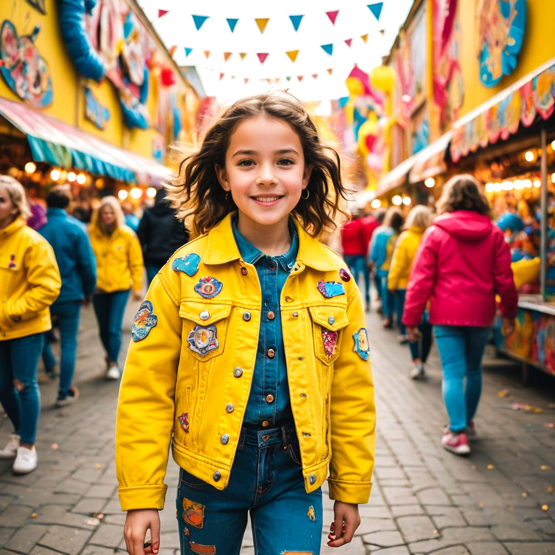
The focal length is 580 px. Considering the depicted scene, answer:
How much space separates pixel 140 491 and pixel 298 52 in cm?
1269

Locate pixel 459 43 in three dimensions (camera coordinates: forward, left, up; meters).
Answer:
(10.97, -3.42, 4.41)

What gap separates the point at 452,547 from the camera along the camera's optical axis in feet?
9.81

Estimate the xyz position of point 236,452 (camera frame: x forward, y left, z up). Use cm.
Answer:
(169, 12, -51)

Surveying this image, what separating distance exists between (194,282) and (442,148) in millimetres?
8628

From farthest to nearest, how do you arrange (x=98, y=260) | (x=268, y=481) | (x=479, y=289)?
1. (x=98, y=260)
2. (x=479, y=289)
3. (x=268, y=481)

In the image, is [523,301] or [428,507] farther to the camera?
[523,301]

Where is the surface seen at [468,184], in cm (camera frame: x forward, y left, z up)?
(439, -144, 70)

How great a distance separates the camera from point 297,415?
1677 millimetres

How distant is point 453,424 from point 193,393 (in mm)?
3144

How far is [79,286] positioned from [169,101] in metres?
17.9

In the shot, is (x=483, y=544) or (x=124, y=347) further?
(x=124, y=347)

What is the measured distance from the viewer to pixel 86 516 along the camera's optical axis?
3320 mm

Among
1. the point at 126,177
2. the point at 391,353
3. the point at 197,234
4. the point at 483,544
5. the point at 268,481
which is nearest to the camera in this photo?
the point at 268,481

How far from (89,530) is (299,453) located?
200 centimetres

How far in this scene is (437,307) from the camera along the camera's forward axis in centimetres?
437

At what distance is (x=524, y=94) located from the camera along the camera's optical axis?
5629 mm

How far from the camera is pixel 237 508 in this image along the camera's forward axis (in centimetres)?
171

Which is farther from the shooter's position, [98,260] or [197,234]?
[98,260]

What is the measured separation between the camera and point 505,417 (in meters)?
5.14

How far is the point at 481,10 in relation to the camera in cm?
877

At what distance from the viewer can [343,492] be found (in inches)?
70.3

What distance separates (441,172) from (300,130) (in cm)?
852
